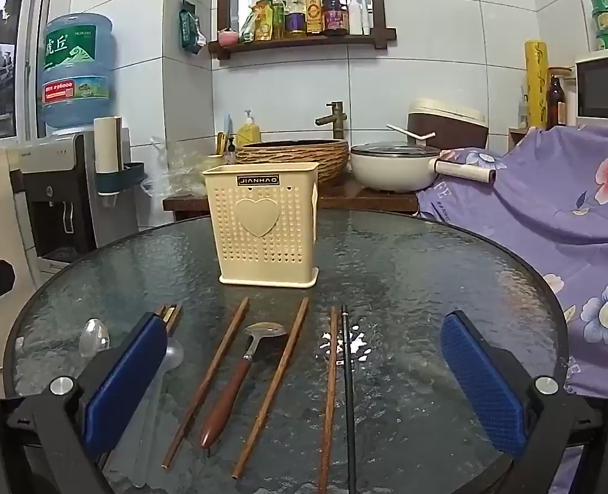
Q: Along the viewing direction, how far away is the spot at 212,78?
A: 1.321 meters.
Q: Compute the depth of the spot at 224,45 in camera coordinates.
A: 1.180 meters.
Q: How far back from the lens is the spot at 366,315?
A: 0.380 meters.
